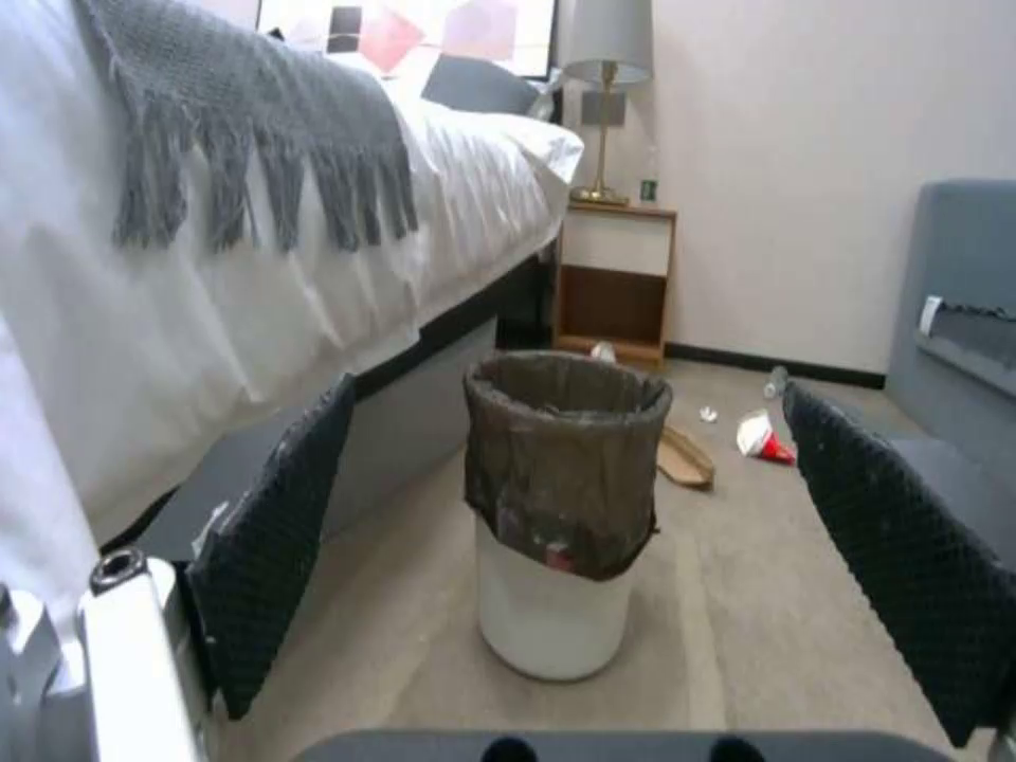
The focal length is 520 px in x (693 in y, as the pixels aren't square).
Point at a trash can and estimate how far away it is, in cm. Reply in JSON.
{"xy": [566, 427], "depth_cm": 51.4}
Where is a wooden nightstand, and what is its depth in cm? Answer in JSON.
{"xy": [615, 255], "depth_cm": 167.8}
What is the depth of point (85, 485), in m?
0.340
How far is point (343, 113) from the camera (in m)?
0.601
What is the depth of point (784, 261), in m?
1.826
